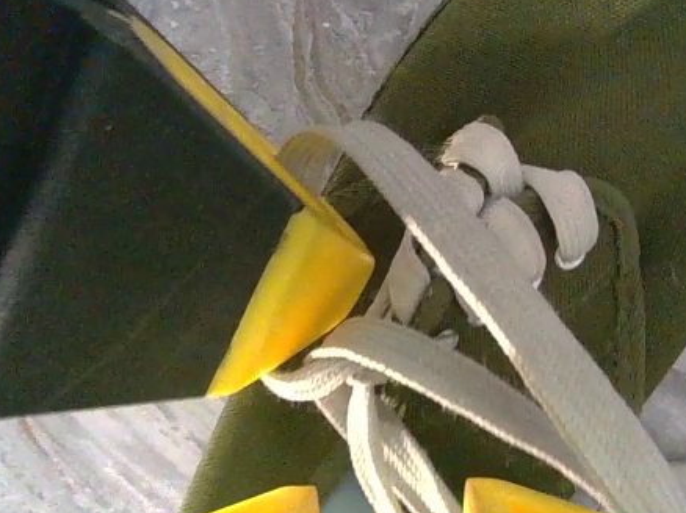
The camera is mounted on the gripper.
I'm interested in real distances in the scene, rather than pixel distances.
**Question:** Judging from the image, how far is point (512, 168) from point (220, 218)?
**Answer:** About 2.4 in.

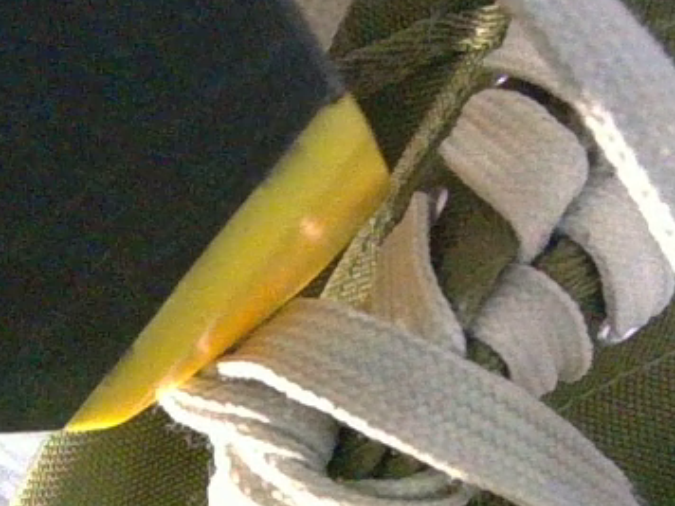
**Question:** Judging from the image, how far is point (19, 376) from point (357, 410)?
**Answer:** About 1.1 in.

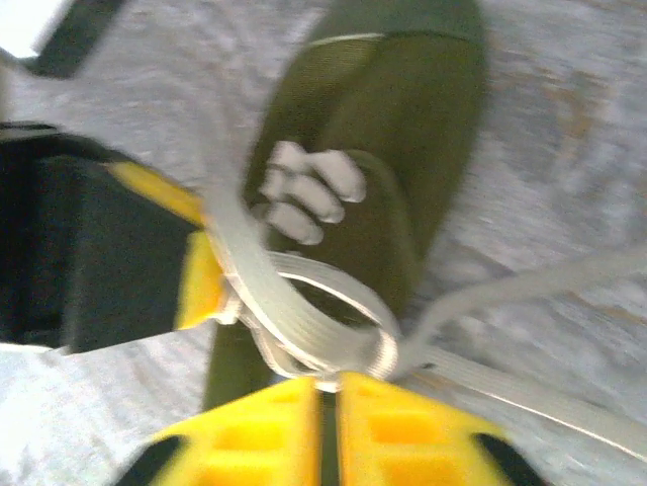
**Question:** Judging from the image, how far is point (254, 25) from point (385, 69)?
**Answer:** About 4.9 in.

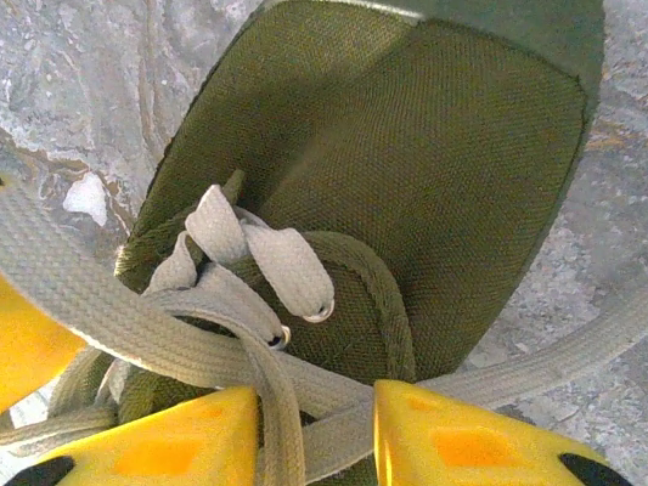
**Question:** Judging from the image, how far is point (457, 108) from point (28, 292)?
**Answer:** About 3.6 in.

